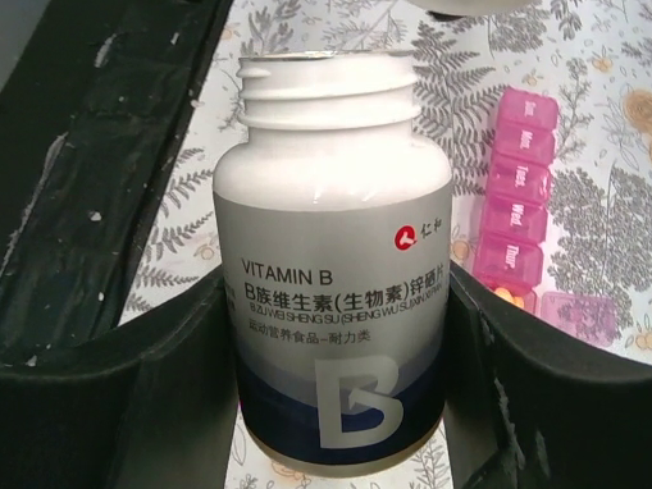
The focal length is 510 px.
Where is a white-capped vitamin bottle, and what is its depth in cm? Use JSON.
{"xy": [333, 200], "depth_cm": 8.6}
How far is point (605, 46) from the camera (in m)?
0.41
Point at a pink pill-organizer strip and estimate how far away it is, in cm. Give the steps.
Location: (509, 261)
Edges: (487, 187), (549, 196)
Apparent size = √((549 - 487)² + (196 - 187)²) = 63 px
Actual size ≈ 4.0 cm
Depth = focal length · actual size / apparent size = 510 · 4.0 / 63 = 32.4 cm
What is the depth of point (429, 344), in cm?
10.3
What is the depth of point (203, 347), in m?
0.10
